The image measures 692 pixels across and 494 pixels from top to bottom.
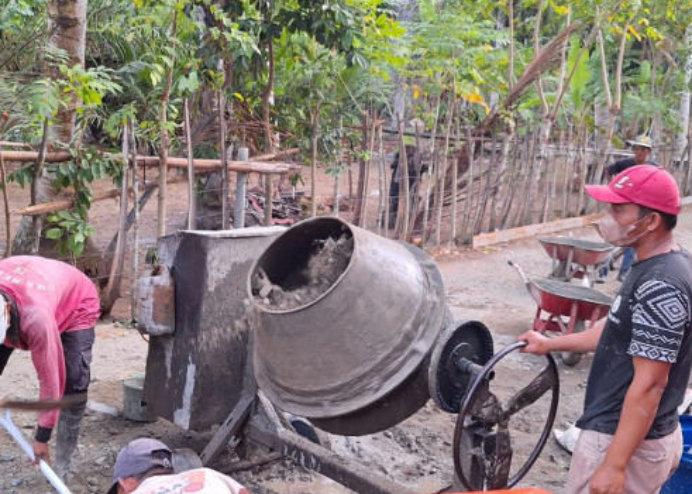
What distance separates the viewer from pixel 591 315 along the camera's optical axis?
605cm

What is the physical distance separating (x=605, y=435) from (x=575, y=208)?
12041 millimetres

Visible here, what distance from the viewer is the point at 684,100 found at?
18428 millimetres

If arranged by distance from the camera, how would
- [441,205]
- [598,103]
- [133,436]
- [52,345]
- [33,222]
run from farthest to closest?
[598,103] > [441,205] > [33,222] > [133,436] > [52,345]

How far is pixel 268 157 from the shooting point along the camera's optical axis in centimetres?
756

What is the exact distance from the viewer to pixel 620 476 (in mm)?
2484

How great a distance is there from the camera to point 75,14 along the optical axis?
5794 millimetres

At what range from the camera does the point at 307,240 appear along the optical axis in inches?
132

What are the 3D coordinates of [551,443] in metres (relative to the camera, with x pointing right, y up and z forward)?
(1.28, -1.22, 4.87)

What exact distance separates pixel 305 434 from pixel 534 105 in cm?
1279

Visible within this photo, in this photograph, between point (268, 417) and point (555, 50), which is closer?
point (268, 417)

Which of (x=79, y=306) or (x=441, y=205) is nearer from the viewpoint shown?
(x=79, y=306)

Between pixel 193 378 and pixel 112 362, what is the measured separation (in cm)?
200

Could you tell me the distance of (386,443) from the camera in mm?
4467

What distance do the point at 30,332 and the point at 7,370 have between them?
2.08 m

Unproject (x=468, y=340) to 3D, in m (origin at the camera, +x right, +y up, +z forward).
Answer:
(0.46, -0.35, 2.93)

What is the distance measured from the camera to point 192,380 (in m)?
3.73

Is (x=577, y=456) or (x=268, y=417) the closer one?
(x=577, y=456)

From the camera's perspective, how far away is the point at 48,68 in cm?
584

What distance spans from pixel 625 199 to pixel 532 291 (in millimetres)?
3875

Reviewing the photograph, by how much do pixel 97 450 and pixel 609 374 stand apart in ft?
8.93

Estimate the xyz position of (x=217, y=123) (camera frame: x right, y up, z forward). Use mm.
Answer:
(-1296, 1245, 7648)

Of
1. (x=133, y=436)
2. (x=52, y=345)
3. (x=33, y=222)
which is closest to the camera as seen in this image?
(x=52, y=345)
